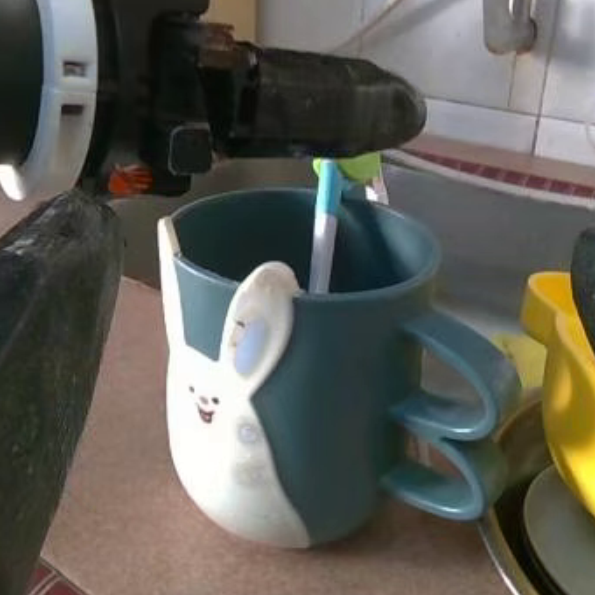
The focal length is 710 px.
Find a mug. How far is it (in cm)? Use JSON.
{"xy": [298, 405], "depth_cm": 18.2}
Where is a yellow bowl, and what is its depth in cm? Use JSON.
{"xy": [585, 436], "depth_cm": 18.7}
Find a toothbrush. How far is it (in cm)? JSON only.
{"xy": [329, 188], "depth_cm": 23.0}
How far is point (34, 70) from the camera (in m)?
0.15
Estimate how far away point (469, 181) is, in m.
0.59
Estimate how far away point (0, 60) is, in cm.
14.6
